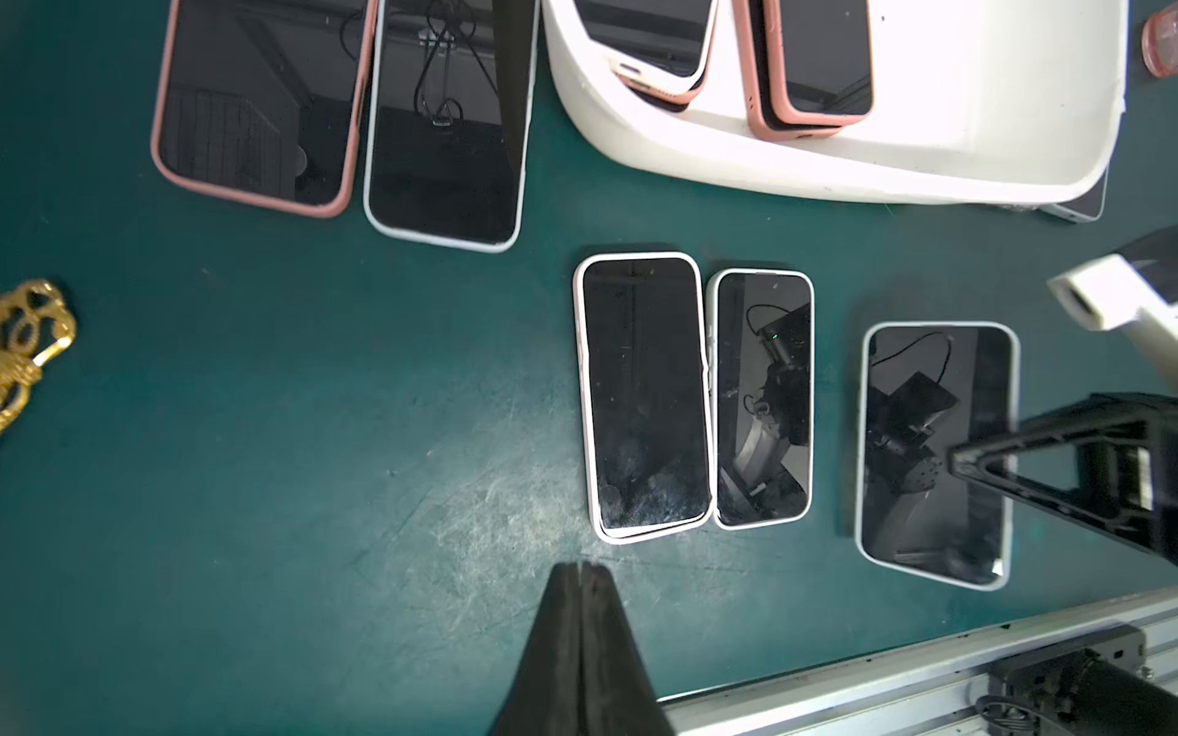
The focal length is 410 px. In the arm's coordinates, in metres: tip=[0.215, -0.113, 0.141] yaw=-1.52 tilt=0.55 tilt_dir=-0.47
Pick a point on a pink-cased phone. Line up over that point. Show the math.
Pink-cased phone: at (313, 210)
Where the gripper would land: (510, 456)
Error right in the image ≈ -0.090 m
Error up in the image ≈ 0.115 m
Image right, in the arm's axes = (cos(yaw), sin(yaw)) = (cos(-1.52), sin(-1.52)) = (0.051, -0.999)
Image up, in the arm's axes = (-sin(yaw), cos(yaw)) = (0.999, 0.051)
Move = error right * image right + error up * image up = -0.090 * (0.051, -0.999) + 0.115 * (0.999, 0.051) = (0.110, 0.096) m
New position = tip + move = (0.215, -0.113) + (0.110, 0.096) = (0.325, -0.017) m
Distance to move = sqrt(0.110^2 + 0.096^2) = 0.146 m
Already lined up (within 0.02 m)? 0.146 >= 0.02, so no
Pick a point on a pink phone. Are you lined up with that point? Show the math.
Pink phone: at (264, 75)
Where the gripper would land: (510, 456)
Error right in the image ≈ -0.109 m
Error up in the image ≈ 0.171 m
Image right, in the arm's axes = (cos(yaw), sin(yaw)) = (cos(-1.52), sin(-1.52)) = (0.051, -0.999)
Image up, in the arm's axes = (-sin(yaw), cos(yaw)) = (0.999, 0.051)
Move = error right * image right + error up * image up = -0.109 * (0.051, -0.999) + 0.171 * (0.999, 0.051) = (0.165, 0.118) m
New position = tip + move = (0.215, -0.113) + (0.165, 0.118) = (0.380, 0.005) m
Distance to move = sqrt(0.165^2 + 0.118^2) = 0.203 m
Lined up (within 0.02 m)? 0.203 >= 0.02, so no
